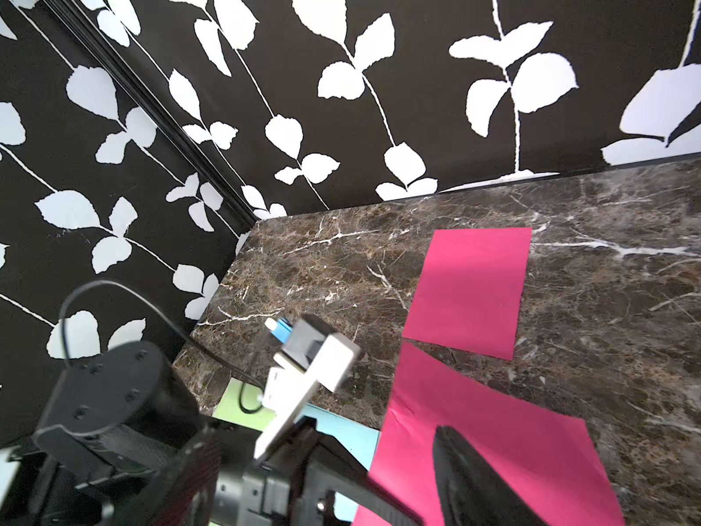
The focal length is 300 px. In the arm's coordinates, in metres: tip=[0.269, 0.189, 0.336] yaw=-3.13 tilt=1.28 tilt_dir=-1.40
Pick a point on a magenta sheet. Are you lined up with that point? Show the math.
Magenta sheet: pixel (465, 303)
Spot straight below the gripper: (422, 502)
Gap right in the image ~ 0.068 m
Gap up in the image ~ 0.249 m
Image right, in the arm's axes = (cos(yaw), sin(yaw)) = (cos(-3.13), sin(-3.13)) = (-1.000, -0.012)
Image up, in the arm's axes = (-sin(yaw), cos(yaw)) = (0.012, -1.000)
Move = gap right * image right + gap up * image up = 0.068 * (-1.000, -0.012) + 0.249 * (0.012, -1.000) = (-0.065, -0.250) m
Goal = tip + move = (0.269, 0.189) + (-0.065, -0.250) = (0.204, -0.061) m
Length of the move = sqrt((-0.065)**2 + (-0.250)**2) = 0.258 m
Lined up (within 0.02 m)? 0.258 >= 0.02, so no
